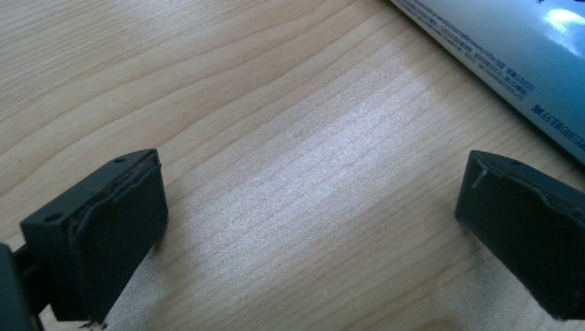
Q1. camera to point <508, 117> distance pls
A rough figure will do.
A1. 0.12 m

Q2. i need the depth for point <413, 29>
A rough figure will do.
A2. 0.13 m

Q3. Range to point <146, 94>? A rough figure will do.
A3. 0.12 m

